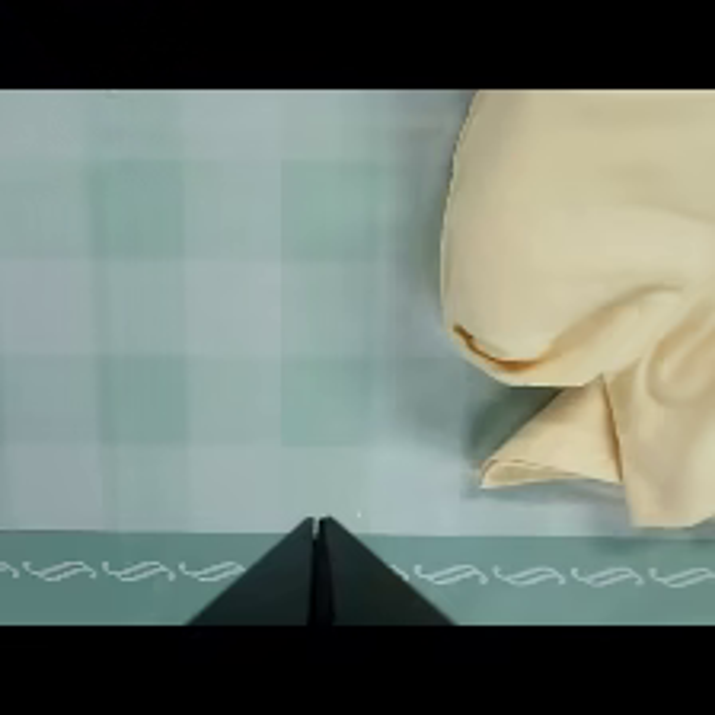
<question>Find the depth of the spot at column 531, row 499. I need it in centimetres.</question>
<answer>34.4 centimetres or so.</answer>
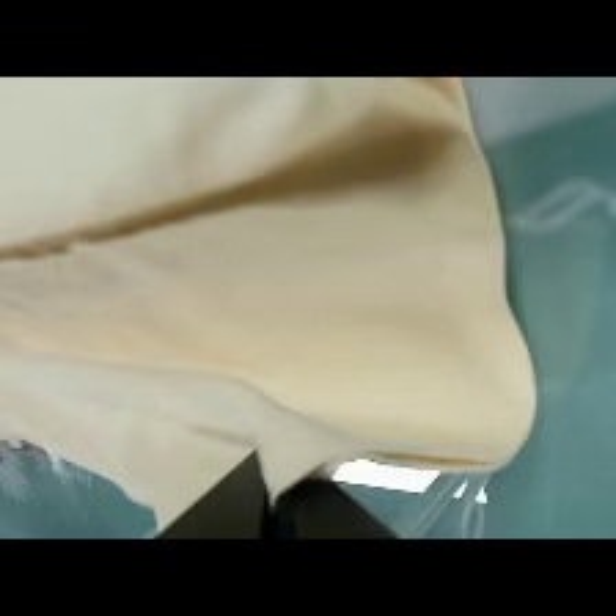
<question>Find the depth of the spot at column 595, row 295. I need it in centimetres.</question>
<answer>17.7 centimetres or so.</answer>
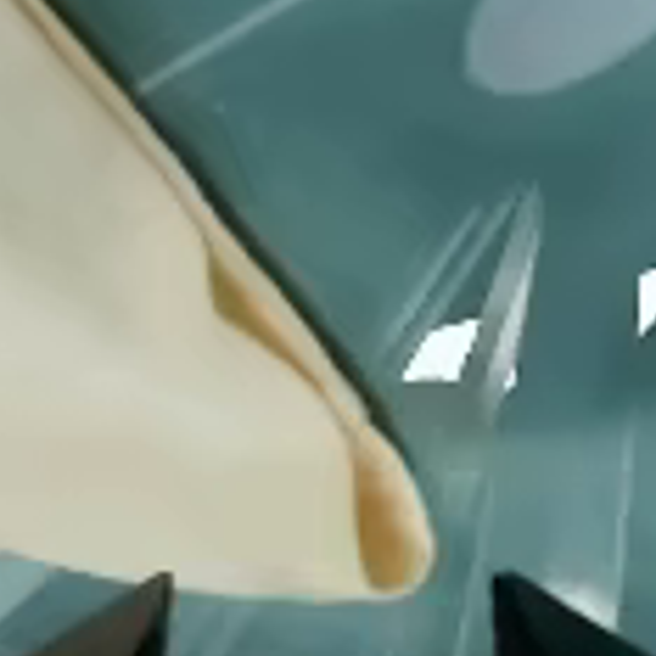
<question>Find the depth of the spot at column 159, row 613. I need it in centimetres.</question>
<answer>17.7 centimetres or so.</answer>
